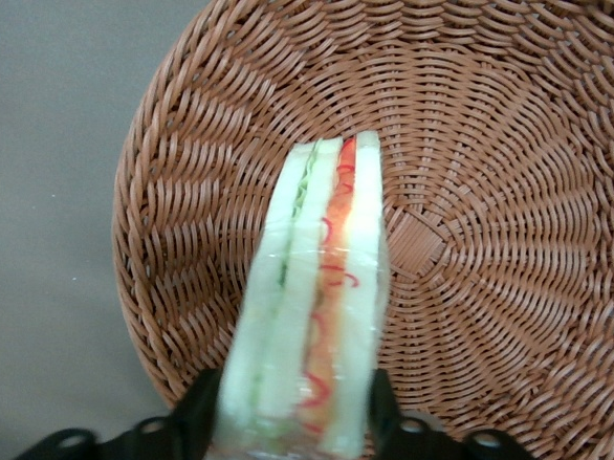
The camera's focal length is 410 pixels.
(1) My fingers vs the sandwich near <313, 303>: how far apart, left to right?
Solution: 0.3 in right.
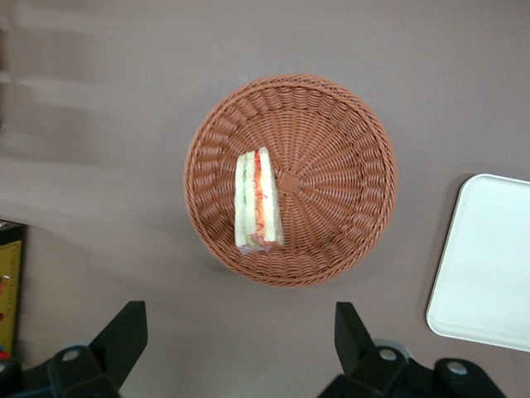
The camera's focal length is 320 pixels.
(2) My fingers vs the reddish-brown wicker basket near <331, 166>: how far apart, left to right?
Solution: 4.3 in right.
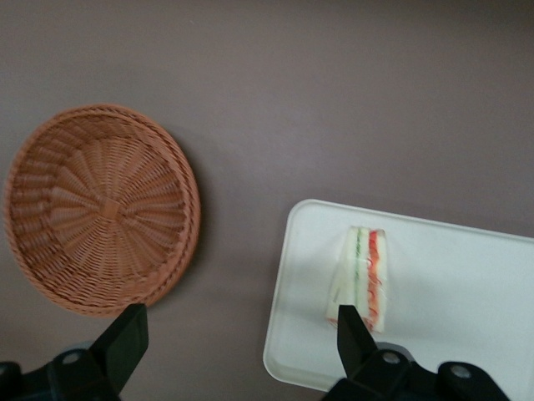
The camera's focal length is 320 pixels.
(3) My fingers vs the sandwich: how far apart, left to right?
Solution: 5.0 in right.
